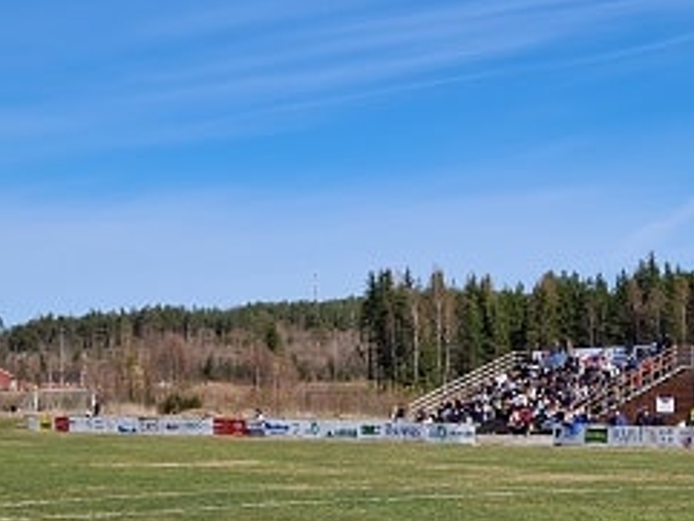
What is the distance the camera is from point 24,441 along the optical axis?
60.7 metres

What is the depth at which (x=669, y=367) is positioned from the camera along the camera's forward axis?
75.5 meters

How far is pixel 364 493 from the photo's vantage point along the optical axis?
28.0 metres

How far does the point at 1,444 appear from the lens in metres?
56.7

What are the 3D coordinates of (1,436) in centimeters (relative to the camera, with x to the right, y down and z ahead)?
(-1813, 942, 6974)

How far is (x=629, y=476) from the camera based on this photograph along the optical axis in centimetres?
3328

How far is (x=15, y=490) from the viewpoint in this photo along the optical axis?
28588 millimetres

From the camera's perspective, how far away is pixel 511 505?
24661 millimetres

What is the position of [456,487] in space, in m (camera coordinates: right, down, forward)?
(2.55, 5.29, 29.58)

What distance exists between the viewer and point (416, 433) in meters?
64.5

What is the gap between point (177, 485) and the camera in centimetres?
3062
